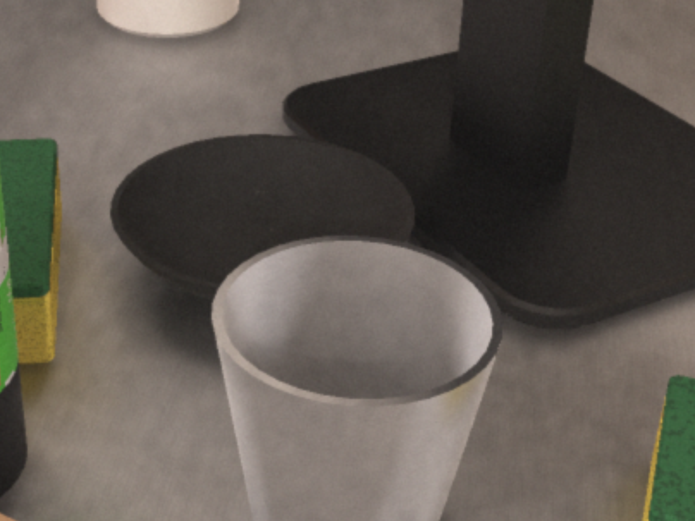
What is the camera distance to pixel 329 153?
584mm

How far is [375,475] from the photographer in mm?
376

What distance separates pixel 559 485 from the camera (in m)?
0.450

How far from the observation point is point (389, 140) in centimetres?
62.6

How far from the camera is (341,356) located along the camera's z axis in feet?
1.442

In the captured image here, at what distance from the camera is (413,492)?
387 mm

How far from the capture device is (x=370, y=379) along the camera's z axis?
1.451 feet

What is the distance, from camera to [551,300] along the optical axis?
52.3cm
